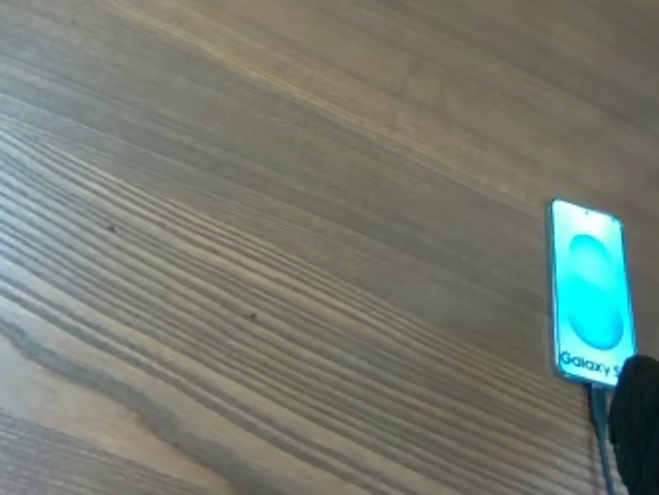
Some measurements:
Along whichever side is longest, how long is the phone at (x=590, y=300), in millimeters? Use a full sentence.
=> Judging from the image, the phone at (x=590, y=300) is about 138 millimeters long.
